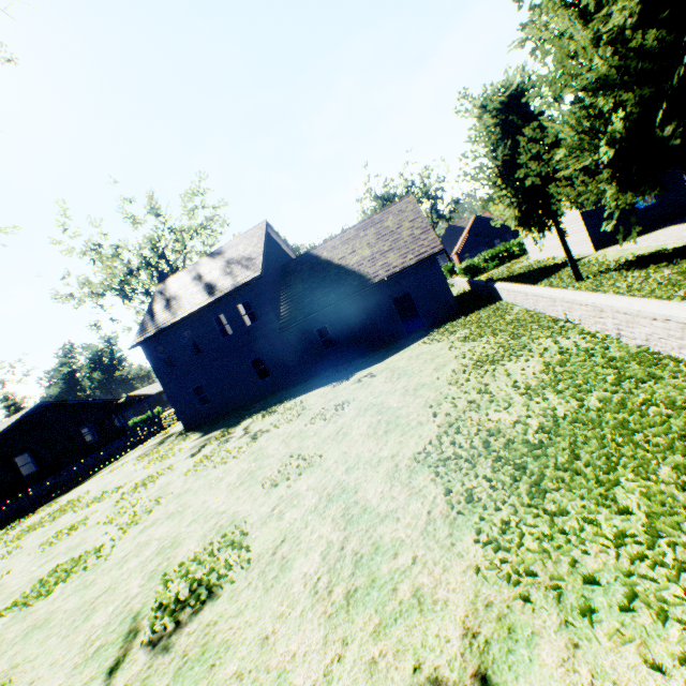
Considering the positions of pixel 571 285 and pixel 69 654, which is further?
pixel 571 285

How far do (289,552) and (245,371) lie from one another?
18467 mm

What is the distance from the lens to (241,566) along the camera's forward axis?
5.05 m

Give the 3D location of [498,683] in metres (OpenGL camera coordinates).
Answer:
(1.08, -2.35, -2.37)

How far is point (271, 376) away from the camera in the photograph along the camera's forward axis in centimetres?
2211

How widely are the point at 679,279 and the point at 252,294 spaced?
19.0m

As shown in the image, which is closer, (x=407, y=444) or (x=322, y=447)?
(x=407, y=444)

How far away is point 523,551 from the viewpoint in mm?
3207

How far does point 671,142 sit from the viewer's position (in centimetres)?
525

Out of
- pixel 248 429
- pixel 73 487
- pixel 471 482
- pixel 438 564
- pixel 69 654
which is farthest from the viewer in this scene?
pixel 73 487

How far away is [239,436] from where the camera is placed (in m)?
14.0

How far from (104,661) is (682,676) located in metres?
6.09

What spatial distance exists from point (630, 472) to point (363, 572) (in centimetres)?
303

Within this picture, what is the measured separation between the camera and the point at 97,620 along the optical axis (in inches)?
219

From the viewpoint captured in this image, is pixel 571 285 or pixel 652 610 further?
pixel 571 285

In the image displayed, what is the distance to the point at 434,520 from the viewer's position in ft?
13.7

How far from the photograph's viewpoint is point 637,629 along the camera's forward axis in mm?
2299

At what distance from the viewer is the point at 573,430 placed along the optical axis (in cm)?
457

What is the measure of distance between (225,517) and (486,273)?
33.3 metres

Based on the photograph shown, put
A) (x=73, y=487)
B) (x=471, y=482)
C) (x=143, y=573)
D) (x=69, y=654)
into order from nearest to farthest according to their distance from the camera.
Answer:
(x=471, y=482) < (x=69, y=654) < (x=143, y=573) < (x=73, y=487)

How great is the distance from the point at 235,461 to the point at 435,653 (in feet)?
29.7

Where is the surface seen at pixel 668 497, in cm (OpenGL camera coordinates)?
(292, -139, -308)

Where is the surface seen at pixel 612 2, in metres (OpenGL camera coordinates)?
(4.22, 5.33, -5.38)
